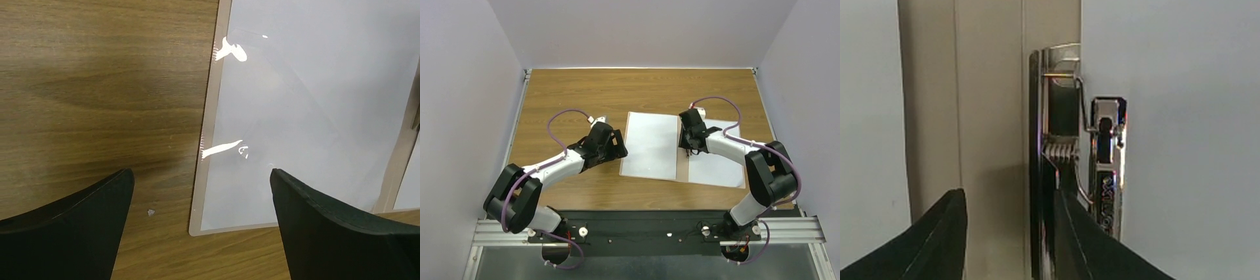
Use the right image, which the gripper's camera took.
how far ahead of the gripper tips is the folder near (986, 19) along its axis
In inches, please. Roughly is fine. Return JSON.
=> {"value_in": 2}
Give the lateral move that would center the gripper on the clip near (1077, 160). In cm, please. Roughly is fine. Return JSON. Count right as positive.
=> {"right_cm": 2}
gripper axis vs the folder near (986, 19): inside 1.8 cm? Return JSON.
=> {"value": false}
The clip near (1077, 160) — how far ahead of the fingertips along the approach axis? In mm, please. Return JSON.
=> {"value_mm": 14}
